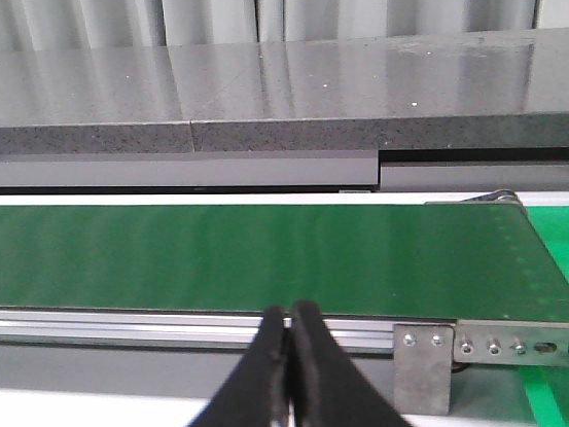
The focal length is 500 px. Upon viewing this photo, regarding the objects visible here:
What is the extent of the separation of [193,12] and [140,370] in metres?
1.03

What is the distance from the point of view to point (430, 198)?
0.59 metres

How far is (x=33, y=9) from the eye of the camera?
1244mm

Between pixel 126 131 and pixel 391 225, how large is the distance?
0.37 meters

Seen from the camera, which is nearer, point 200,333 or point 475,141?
point 200,333

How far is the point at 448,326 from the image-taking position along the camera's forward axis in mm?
288

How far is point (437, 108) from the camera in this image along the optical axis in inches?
22.77

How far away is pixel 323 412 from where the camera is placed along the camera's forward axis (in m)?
0.07

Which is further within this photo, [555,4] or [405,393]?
[555,4]

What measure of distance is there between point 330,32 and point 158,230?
0.86 metres

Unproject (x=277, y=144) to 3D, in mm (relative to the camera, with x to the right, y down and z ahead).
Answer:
(-9, -82, 595)

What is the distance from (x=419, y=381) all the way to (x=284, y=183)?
366 mm

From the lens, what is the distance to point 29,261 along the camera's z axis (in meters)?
0.39

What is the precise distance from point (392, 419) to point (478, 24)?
1.20 meters

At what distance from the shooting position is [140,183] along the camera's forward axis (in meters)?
0.66

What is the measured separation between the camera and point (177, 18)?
3.966 ft

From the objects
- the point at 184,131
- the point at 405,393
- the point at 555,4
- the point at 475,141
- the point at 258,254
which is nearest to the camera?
the point at 405,393

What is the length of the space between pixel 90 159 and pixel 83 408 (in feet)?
1.26

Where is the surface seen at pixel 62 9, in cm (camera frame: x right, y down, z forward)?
(-55.6, -51.0, 127.4)

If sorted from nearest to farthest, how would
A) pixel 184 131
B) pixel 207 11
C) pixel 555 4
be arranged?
pixel 184 131 → pixel 555 4 → pixel 207 11

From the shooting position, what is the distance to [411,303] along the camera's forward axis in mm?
307

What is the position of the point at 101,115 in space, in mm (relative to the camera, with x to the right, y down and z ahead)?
(-234, -125, 649)
